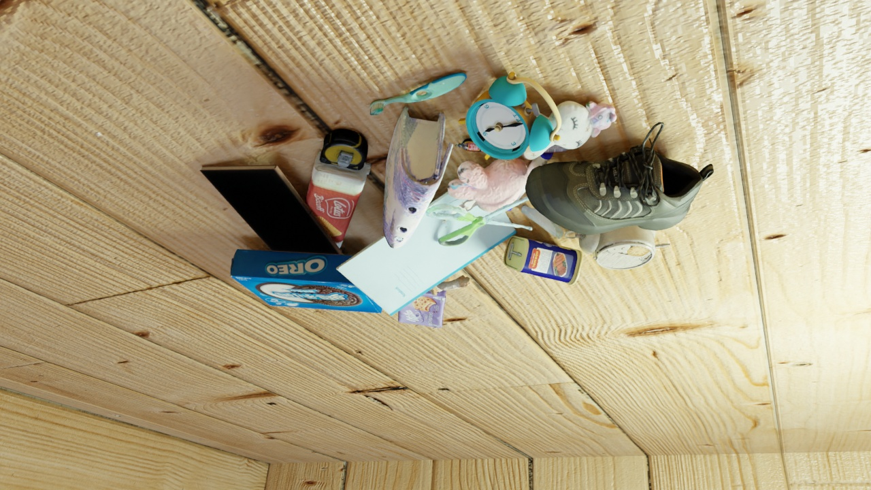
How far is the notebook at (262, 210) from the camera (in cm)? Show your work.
Opposite edges: (202, 168), (340, 252)
Real span across the line of sight ≈ 25.3 cm
Span in the image = √((340 - 202)² + (252 - 168)²) = 162 px
Focal length ≈ 620 px
Depth = focal length · real span / span in the image = 620 · 25.3 / 162 = 96.8 cm
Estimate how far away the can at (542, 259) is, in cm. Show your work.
Opposite edges: (506, 251), (579, 268)
Real span across the line of sight ≈ 12.2 cm
Span in the image = √((579 - 506)² + (268 - 251)²) = 75 px
Depth = focal length · real span / span in the image = 620 · 12.2 / 75 = 100.9 cm
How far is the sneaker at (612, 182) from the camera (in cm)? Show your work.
Opposite edges: (553, 222), (712, 165)
Real span across the line of sight ≈ 21.5 cm
Span in the image = √((712 - 553)² + (222 - 165)²) = 169 px
Depth = focal length · real span / span in the image = 620 · 21.5 / 169 = 78.9 cm
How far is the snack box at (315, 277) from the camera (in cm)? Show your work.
Opposite edges: (232, 260), (381, 311)
Real span across the line of sight ≈ 29.2 cm
Span in the image = √((381 - 232)² + (311 - 260)²) = 157 px
Depth = focal length · real span / span in the image = 620 · 29.2 / 157 = 115.3 cm
